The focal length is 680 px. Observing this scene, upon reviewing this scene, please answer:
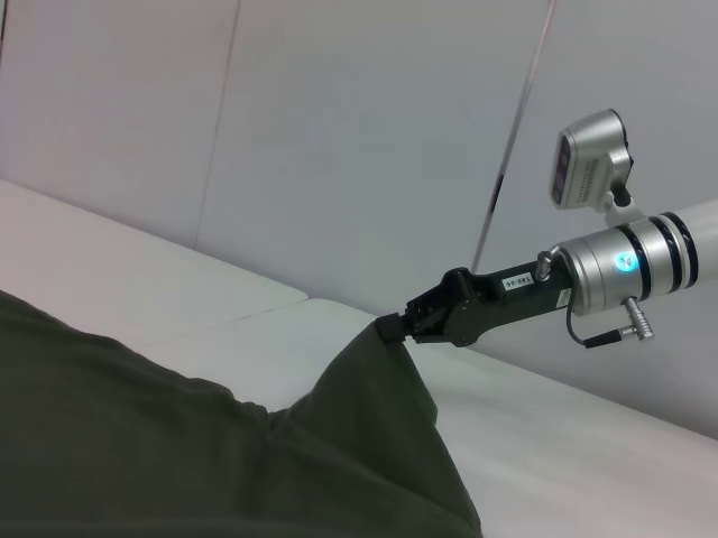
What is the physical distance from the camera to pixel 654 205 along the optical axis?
2.355 feet

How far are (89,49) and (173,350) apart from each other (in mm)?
587

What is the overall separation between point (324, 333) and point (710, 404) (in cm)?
40.6

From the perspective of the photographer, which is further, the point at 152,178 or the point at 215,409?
the point at 152,178

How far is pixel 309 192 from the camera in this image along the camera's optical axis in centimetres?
86.8

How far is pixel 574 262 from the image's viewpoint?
0.49 metres

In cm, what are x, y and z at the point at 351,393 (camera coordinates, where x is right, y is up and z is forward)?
(0.0, -8.2, 46.8)

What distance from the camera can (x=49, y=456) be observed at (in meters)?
0.38

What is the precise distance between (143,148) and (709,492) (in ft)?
2.58

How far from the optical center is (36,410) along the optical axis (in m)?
0.42

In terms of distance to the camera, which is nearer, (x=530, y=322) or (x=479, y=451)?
(x=479, y=451)

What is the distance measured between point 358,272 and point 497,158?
8.58 inches

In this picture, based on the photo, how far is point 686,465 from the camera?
1.943 feet

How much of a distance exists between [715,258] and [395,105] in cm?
42.8

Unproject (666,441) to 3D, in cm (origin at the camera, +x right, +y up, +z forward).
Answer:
(29.3, -15.6, 64.2)

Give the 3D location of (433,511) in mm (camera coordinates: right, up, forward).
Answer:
(46, -134, 387)

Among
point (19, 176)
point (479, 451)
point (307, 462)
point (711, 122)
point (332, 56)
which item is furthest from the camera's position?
point (19, 176)

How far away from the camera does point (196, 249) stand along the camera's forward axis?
941mm

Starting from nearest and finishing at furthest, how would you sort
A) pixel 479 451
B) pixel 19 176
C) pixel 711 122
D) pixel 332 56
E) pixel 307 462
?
pixel 307 462 → pixel 479 451 → pixel 711 122 → pixel 332 56 → pixel 19 176

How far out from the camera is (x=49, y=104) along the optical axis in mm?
1006

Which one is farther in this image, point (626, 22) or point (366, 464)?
point (626, 22)

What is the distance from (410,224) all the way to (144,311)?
1.084 feet

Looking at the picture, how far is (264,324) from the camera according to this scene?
696 mm
